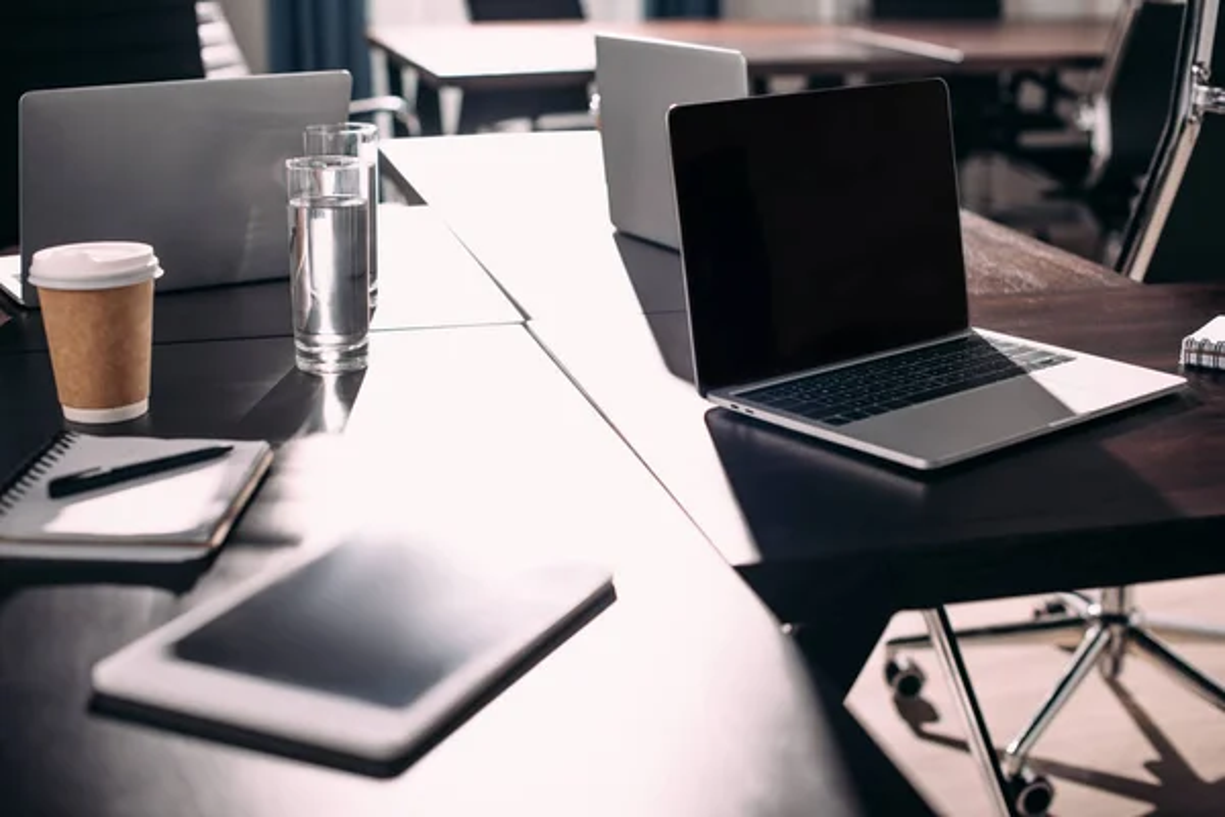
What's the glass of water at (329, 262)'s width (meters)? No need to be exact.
0.05 m.
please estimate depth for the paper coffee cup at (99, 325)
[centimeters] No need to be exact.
140 cm.
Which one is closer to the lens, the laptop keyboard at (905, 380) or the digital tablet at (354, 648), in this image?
The digital tablet.
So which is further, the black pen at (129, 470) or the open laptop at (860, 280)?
The open laptop.
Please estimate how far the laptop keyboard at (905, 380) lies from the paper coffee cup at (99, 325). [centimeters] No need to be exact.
48 cm.
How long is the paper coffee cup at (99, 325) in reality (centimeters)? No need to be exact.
10 cm.
